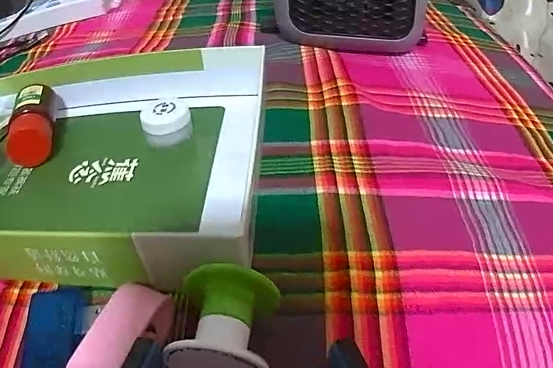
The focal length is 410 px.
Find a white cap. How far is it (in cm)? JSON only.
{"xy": [164, 118], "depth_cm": 20.4}
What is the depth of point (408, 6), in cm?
24.1
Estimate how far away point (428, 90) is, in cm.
24.7
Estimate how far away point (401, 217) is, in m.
0.174
